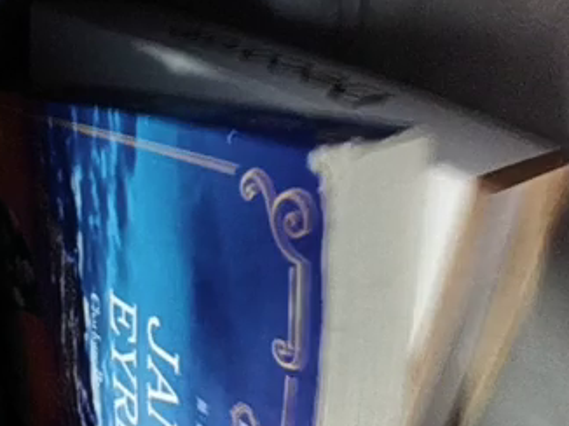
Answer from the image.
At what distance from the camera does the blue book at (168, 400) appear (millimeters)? 137
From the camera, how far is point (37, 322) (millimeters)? 193
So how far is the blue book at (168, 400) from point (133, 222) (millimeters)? 43
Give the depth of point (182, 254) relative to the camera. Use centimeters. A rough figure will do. 12
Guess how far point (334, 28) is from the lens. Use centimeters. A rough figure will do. 17
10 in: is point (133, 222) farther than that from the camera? no
